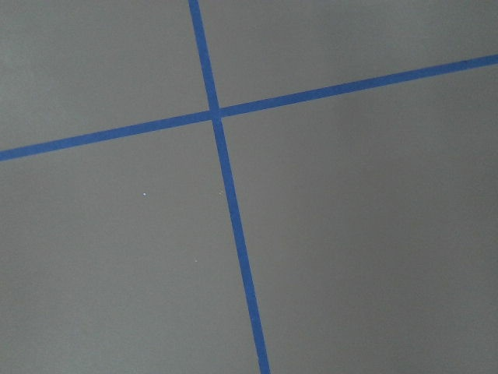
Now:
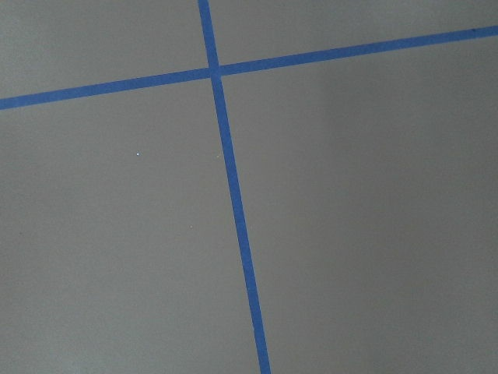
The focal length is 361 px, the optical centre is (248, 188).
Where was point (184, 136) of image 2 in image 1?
[188, 175]
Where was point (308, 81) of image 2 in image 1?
[303, 118]
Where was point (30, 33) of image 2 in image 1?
[42, 85]
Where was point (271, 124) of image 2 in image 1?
[270, 160]
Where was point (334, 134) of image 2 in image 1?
[331, 167]
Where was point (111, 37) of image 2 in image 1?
[117, 86]
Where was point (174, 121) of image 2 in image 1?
[178, 161]
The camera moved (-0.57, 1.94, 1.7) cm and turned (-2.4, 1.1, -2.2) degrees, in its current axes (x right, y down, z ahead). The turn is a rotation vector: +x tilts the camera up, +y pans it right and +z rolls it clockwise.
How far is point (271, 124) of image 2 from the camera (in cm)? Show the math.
Match in image 1: (270, 160)
Lens distortion: small
With the camera's turn undone = (270, 160) rotated by (2.4, -1.1, 2.2) degrees = (264, 146)
Disparity in y = 146 − 124 = 22 px
Pixels from centre = 146 − 188 = -42 px
Depth = (focal length × move down − pixels from centre × move ahead) / disparity = (361 × 1.94 − (-42) × 1.7) / 22 = (700.34 − (-71.4)) / 22 = 771.74 / 22 = 35.1 cm
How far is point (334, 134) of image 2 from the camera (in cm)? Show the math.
Match in image 1: (331, 167)
Lens distortion: small
With the camera's turn undone = (331, 167) rotated by (2.4, -1.1, 2.2) degrees = (325, 155)
Disparity in y = 155 − 134 = 21 px
Pixels from centre = 155 − 188 = -33 px
Depth = (focal length × move down − pixels from centre × move ahead) / disparity = (361 × 1.94 − (-33) × 1.7) / 21 = (700.34 − (-56.1)) / 21 = 756.44 / 21 = 36.0 cm
